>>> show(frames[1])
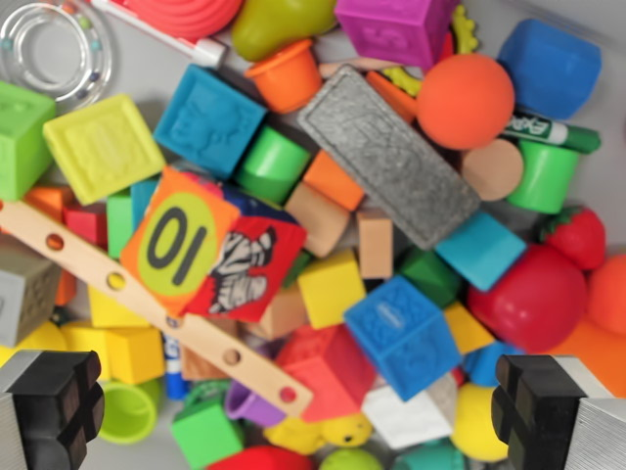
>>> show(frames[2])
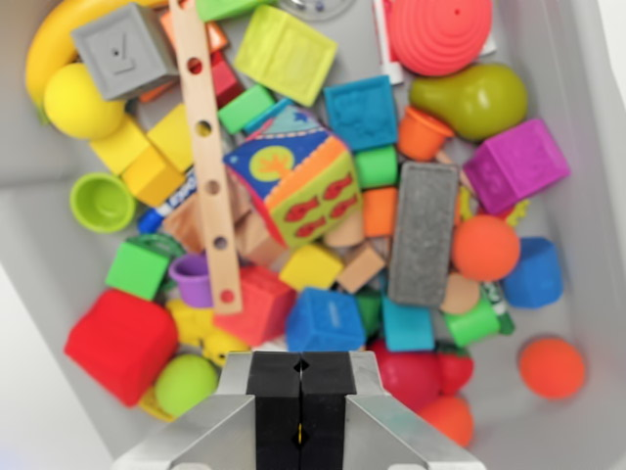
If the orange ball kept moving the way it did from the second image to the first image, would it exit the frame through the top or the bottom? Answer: the top
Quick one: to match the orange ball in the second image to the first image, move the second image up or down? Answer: up
